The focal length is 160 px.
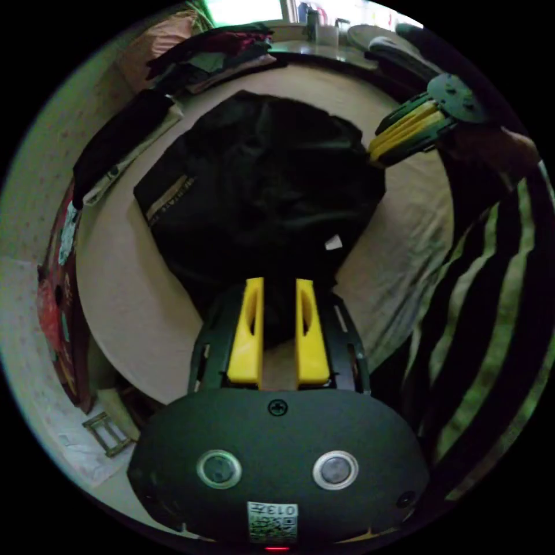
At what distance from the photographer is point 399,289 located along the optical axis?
190mm

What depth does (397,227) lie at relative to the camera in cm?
19.3

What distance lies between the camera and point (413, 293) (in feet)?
0.62

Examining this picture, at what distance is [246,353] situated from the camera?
0.228ft

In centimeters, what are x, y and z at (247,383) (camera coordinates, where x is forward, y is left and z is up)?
(6.1, 1.4, -4.3)

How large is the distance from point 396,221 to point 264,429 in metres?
0.27

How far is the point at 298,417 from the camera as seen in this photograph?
0.04 m

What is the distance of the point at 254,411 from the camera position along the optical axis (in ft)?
0.14

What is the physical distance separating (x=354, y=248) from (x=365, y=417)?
19.7 cm

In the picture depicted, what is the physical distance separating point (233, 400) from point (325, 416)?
3.2 centimetres

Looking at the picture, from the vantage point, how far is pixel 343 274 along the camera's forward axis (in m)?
0.20

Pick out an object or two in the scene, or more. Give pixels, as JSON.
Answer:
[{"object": "white tag", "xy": [333, 243]}, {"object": "round table", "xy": [127, 289]}, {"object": "black t-shirt", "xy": [260, 173]}]

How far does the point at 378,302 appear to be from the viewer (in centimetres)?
19.1

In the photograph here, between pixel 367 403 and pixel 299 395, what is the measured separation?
26mm

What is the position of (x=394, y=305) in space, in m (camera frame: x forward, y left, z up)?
(0.189, -0.158, -0.031)
